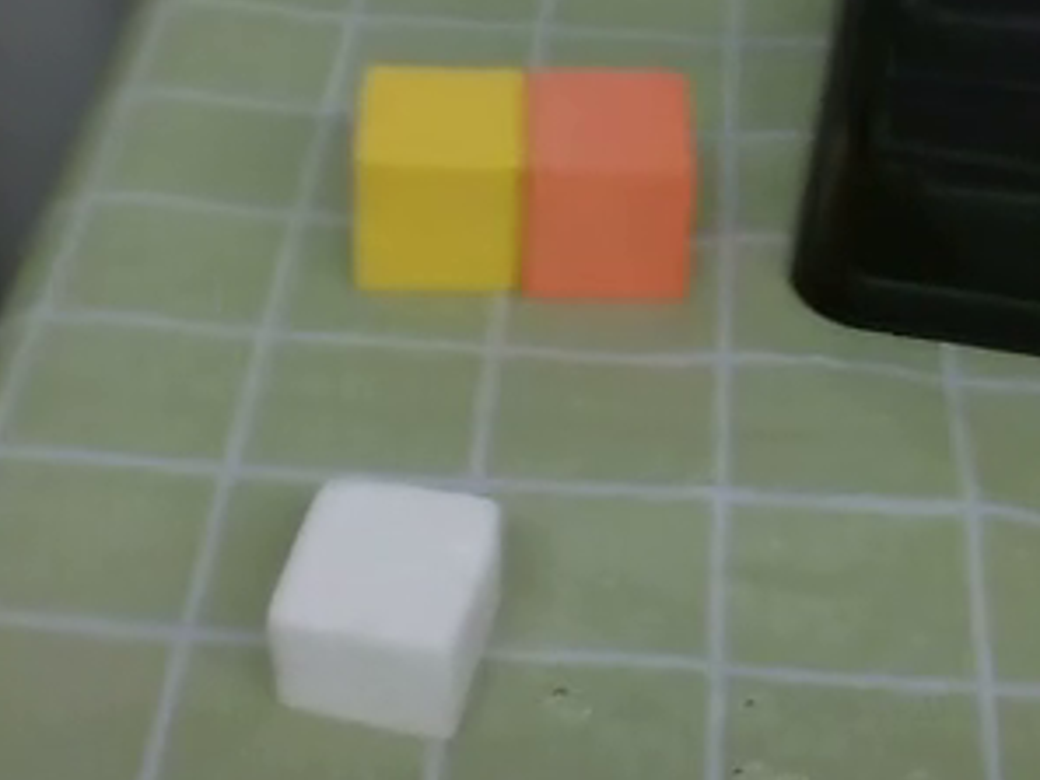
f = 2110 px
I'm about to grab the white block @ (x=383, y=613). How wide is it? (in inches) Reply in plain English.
1.5 in wide.
